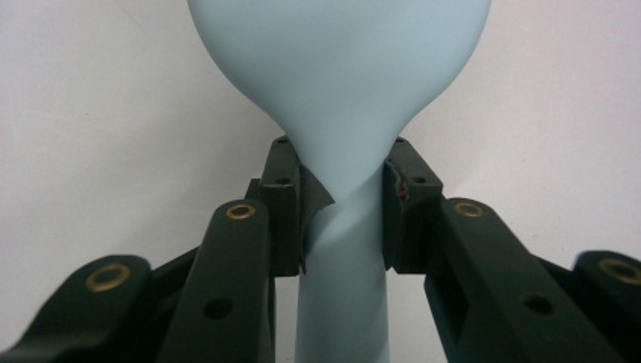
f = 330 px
**For this image, is the camera closer to the hairbrush at (343,99) or not, when compared with point (100,142)?**
Yes.

**For this image, is the camera closer to point (218,174) or not, when compared with point (353,241)?**
No.

**Estimate how far from the lens point (192,209) is.**
Around 14.6 cm.

**Less than 5.9 cm between the lens and point (292,301)?**
No.

